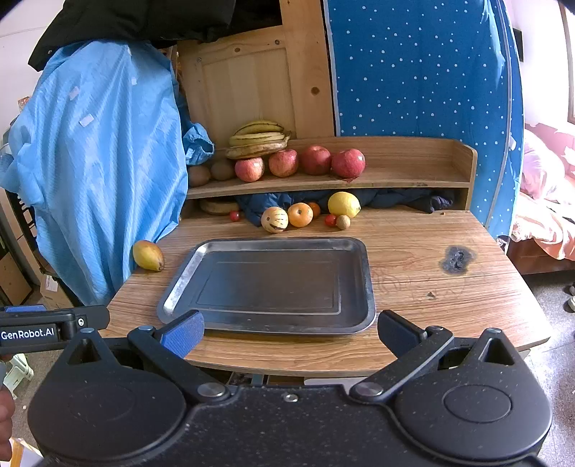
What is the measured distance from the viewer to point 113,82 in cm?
35.1

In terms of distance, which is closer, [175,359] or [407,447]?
[407,447]

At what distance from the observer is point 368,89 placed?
49.4 cm

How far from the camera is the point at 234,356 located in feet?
0.981

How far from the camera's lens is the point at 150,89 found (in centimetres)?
45.4

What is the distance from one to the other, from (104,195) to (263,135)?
354mm

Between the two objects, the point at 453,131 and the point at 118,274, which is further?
the point at 453,131

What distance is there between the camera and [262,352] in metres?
0.300

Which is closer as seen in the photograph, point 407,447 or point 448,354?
point 407,447

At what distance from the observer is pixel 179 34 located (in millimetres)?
379

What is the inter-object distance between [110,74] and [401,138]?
635 mm

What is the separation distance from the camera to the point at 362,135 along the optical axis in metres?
0.563

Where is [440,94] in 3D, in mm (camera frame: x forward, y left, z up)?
(462, -337, 344)

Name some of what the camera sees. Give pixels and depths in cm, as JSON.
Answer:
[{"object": "yellow mango", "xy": [148, 255], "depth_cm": 43.5}, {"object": "empty metal tray", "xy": [356, 252], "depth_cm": 43.2}, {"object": "blue dotted curtain", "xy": [424, 72], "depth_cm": 43.9}, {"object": "blue garment", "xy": [101, 162], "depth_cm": 38.5}, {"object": "striped melon", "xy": [274, 220], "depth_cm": 49.2}, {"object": "lemon", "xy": [343, 204], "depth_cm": 50.3}]

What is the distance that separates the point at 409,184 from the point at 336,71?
0.948 ft

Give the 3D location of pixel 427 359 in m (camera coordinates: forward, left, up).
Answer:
(0.067, -0.040, -0.033)

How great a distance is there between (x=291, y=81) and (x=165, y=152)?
32.1cm

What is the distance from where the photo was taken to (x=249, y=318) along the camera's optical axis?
0.348 meters
